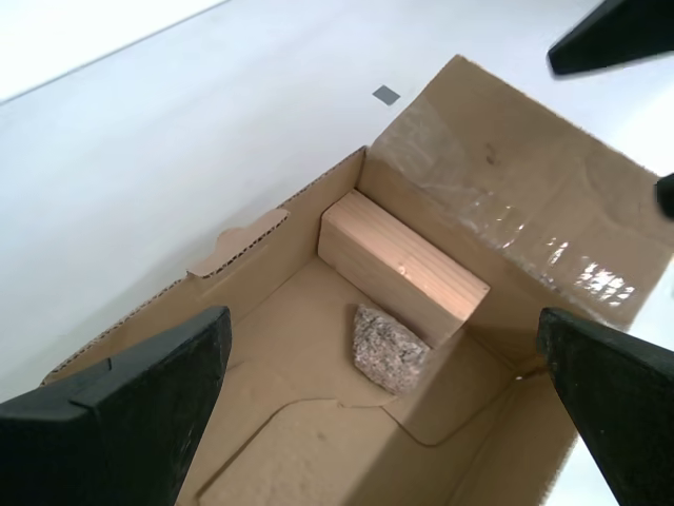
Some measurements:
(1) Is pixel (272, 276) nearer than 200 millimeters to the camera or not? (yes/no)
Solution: no
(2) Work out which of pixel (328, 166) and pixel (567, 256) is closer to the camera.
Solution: pixel (567, 256)
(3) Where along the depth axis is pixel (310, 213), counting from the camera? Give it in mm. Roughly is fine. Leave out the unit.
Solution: 284
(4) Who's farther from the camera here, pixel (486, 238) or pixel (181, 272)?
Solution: pixel (181, 272)
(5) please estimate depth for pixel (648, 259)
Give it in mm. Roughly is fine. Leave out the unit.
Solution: 224
